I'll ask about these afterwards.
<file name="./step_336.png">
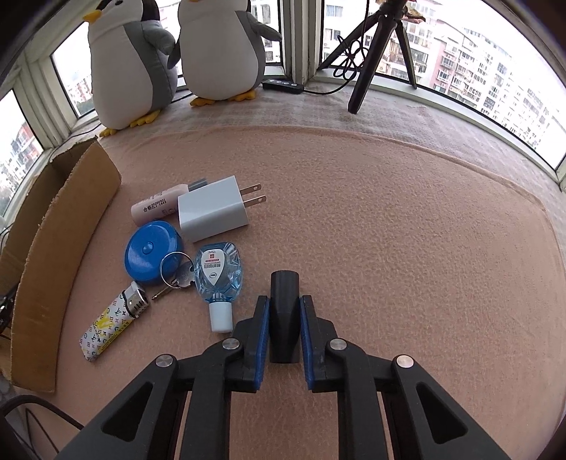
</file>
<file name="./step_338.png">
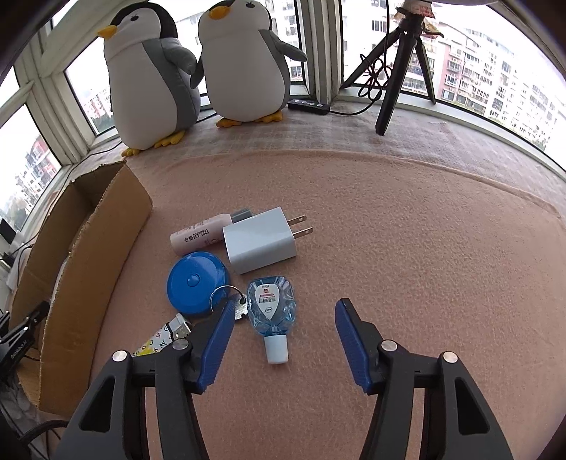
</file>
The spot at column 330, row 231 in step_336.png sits 15 centimetres from the camera.
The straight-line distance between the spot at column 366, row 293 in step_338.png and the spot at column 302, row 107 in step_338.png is 30 centimetres.
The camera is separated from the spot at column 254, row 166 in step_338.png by 23 centimetres.
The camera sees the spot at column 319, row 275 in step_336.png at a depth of 14 centimetres.
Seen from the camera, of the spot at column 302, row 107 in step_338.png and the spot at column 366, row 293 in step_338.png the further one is the spot at column 302, row 107 in step_338.png.
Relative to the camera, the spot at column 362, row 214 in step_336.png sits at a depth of 16 centimetres.
